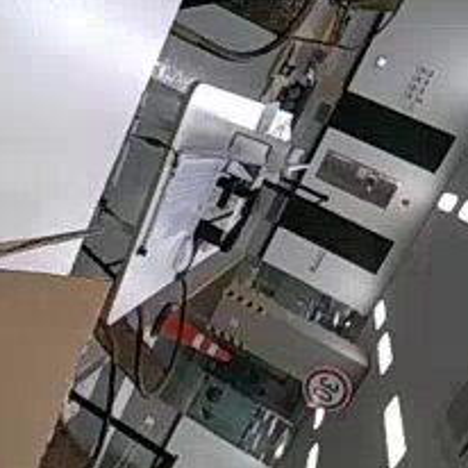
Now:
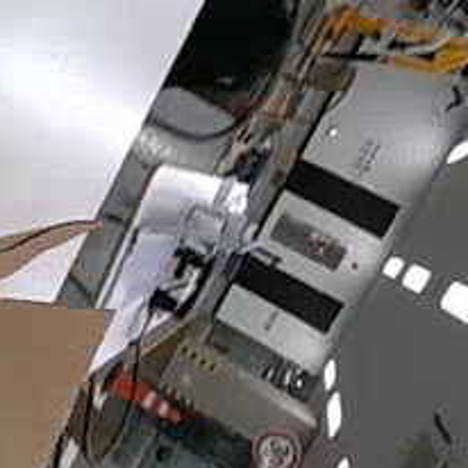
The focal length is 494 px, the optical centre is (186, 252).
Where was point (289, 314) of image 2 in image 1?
[337, 255]
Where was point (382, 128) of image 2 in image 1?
[437, 50]
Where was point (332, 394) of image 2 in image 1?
[383, 333]
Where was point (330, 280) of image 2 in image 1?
[380, 218]
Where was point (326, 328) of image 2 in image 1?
[375, 268]
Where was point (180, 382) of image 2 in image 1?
[228, 325]
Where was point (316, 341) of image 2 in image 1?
[366, 282]
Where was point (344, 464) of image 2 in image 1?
[395, 400]
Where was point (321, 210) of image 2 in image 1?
[370, 146]
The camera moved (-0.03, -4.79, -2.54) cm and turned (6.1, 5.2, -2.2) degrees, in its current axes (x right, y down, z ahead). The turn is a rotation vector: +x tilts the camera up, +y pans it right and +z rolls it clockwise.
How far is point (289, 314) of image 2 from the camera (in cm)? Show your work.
In image 1: (337, 255)
Lens distortion: small
Corrected for the turn = (337, 255) rotated by (-6.1, -5.2, 2.2) degrees = (289, 312)
Disparity in y = 312 − 314 = -2 px, too small to triangulate
Estimated depth ≈ 976.7 cm
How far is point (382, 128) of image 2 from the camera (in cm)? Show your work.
In image 1: (437, 50)
Lens distortion: small
Corrected for the turn = (437, 50) rotated by (-6.1, -5.2, 2.2) degrees = (381, 124)
Disparity in y = 124 − 128 = -4 px, too small to triangulate
Estimated depth ≈ 944.3 cm
